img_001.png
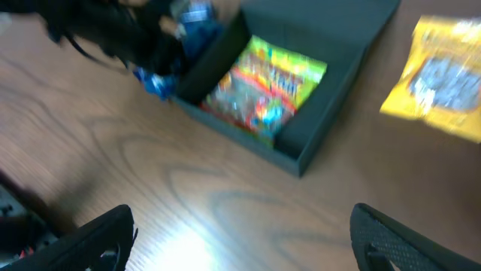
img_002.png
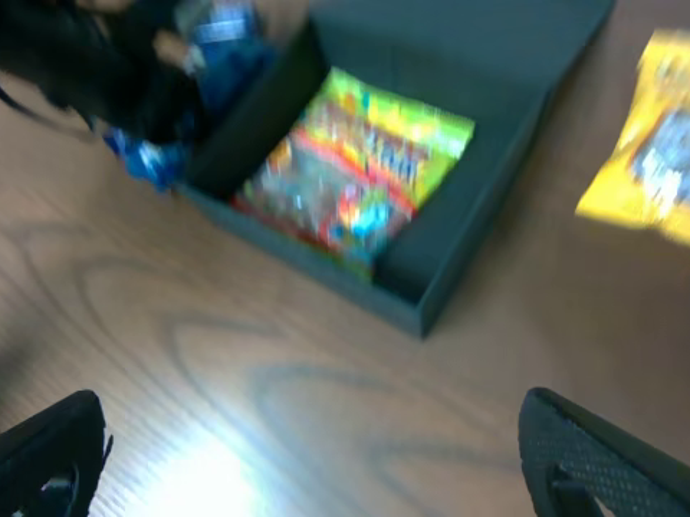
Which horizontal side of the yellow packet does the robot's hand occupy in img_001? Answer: Left
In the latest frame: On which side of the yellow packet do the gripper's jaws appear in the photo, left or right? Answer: Left
